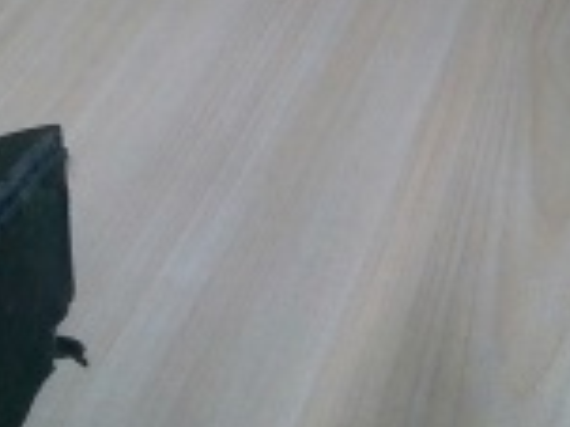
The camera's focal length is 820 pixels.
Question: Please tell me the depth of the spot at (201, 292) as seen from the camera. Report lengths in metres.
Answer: Approx. 0.181m.

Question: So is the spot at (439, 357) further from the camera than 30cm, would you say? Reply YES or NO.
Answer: NO.

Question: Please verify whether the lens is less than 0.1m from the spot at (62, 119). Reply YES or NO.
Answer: NO.

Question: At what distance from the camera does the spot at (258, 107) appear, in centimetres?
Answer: Approx. 21.1cm.

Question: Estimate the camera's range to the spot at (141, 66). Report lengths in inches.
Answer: Approx. 8.6in.

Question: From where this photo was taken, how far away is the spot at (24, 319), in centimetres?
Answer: Approx. 8.8cm.

